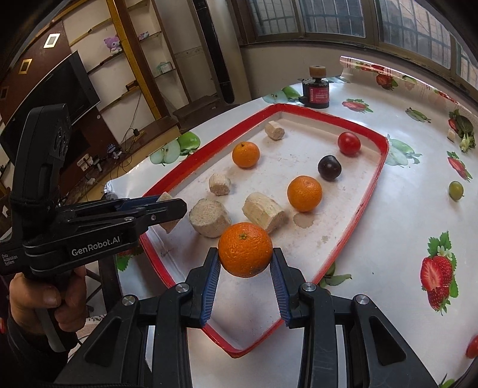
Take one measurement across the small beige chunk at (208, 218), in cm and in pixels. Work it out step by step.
Physical span: about 3.4 cm
Edges: (196, 231), (222, 205)
Apparent span = sqrt((222 - 196)^2 + (231 - 205)^2) = 37 px
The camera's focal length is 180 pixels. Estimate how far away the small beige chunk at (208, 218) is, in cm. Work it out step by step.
Distance = focal length * physical span / apparent span = 180 * 3.4 / 37 = 16.5 cm
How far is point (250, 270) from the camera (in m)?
0.104
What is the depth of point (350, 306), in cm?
6.3
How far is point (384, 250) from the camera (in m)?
0.132
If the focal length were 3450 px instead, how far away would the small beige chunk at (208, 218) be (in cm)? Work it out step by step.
Distance = focal length * physical span / apparent span = 3450 * 3.4 / 37 = 317.0 cm
